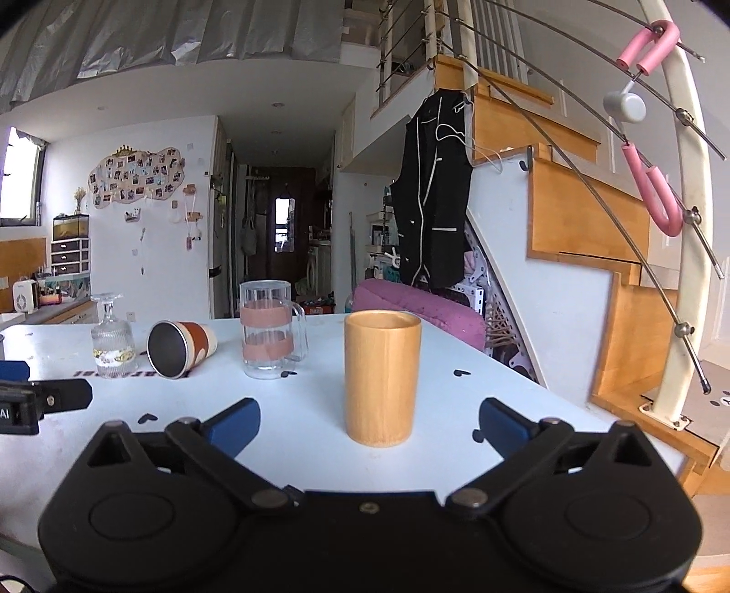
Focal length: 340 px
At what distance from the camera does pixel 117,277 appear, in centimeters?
roughly 218.7 cm
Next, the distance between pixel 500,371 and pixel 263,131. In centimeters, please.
roughly 310.0 cm
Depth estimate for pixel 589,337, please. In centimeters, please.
roughly 53.2 cm
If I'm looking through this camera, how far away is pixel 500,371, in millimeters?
roughly 495 mm
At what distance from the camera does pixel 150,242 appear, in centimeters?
roughly 223.5 cm
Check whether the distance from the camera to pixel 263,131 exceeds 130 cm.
yes
